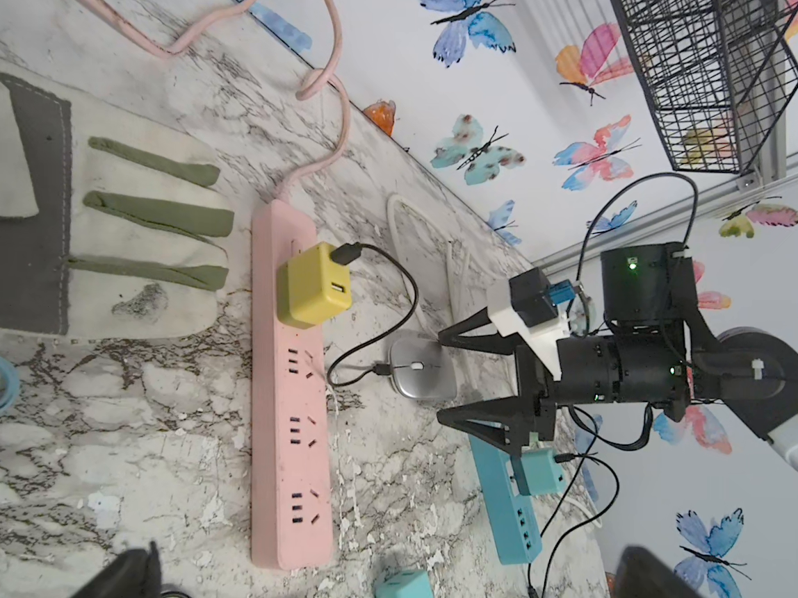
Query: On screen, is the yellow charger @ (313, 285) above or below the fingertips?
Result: The yellow charger @ (313, 285) appears above the fingertips in the image.
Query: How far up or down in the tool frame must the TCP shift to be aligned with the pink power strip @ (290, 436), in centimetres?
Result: It's 11.0 cm down.
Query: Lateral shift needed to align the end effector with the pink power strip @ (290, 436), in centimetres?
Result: My estimate is 5.3 cm to the left.
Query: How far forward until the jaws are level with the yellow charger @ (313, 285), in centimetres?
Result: It's 20.0 cm.
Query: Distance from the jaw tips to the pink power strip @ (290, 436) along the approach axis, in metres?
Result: 0.158 m more.
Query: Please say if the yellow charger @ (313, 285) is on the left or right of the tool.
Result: That's left.
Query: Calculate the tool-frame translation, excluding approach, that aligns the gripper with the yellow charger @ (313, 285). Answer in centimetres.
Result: Move 3.9 cm to the left and 3.5 cm down.
